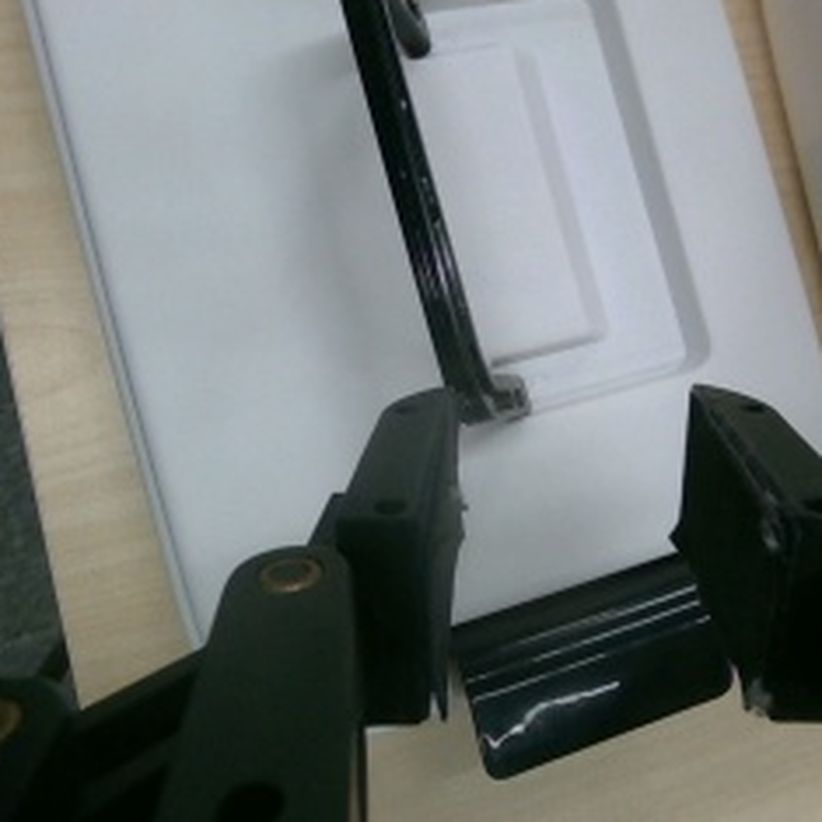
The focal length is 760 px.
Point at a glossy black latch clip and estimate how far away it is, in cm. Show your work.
Pixel: (592, 666)
Endpoints: (566, 592), (614, 735)
Size in the image = sqrt((614 - 566)^2 + (735 - 592)^2) = 151 px
Actual size ≈ 3.3 cm
Depth = focal length * actual size / size in the image = 760 * 3.3 / 151 = 16.6 cm
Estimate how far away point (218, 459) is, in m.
0.18
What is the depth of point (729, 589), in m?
0.09
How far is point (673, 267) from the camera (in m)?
0.21
